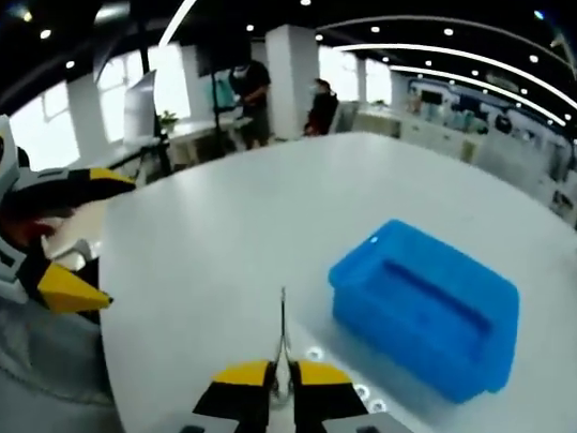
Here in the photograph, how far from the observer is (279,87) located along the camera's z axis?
3.75 meters

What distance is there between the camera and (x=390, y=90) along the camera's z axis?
4.73m

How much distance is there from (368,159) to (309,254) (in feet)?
1.56

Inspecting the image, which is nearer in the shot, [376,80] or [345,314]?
[345,314]

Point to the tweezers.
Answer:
(283,323)

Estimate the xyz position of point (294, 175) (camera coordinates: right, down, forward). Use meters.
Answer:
(0.015, -0.096, 0.524)

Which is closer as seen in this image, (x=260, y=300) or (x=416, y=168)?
(x=260, y=300)

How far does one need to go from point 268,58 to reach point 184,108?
6.432 ft

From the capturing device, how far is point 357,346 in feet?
0.54

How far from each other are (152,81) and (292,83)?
3.61 meters

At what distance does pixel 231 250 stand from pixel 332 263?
0.13 meters

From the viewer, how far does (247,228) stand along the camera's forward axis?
33.6 centimetres

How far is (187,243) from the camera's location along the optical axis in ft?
1.02

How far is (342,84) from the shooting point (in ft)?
15.36

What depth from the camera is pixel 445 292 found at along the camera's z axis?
0.19 metres

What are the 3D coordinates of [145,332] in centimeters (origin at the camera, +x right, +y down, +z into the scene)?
(-15.0, 11.5, 17.8)

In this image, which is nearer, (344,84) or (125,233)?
(125,233)

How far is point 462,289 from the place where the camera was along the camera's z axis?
0.18 m
